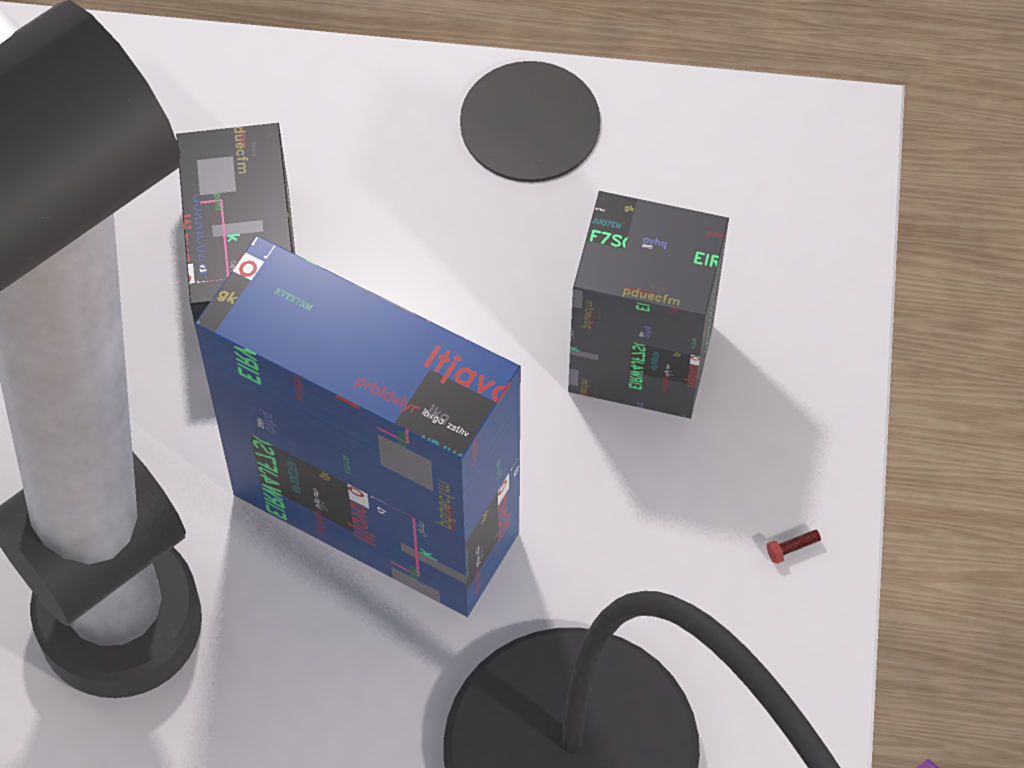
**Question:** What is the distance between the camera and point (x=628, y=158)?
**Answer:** 1.64 m.

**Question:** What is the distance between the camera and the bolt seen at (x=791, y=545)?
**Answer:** 1.50 m.

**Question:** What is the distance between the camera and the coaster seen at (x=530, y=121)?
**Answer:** 1.65 m.

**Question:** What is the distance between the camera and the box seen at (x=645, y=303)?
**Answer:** 1.44 m.

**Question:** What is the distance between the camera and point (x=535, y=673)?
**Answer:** 1.46 m.

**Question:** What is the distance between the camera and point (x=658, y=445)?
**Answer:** 1.54 m.

